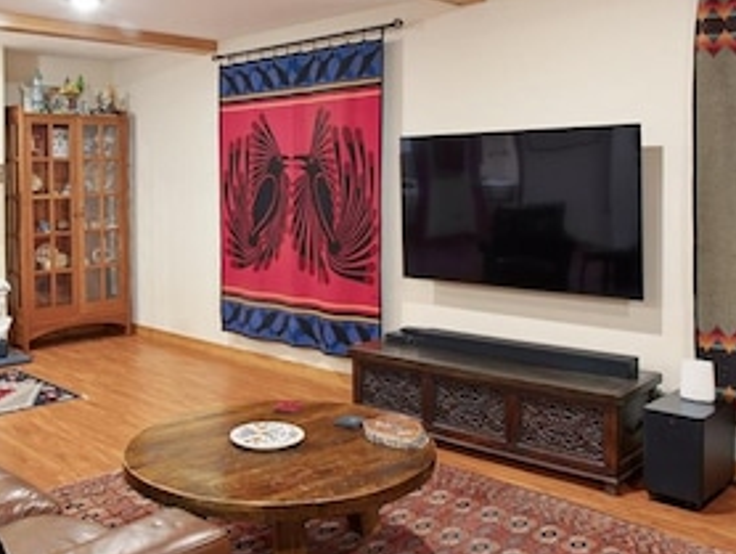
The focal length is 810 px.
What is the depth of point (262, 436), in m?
2.857
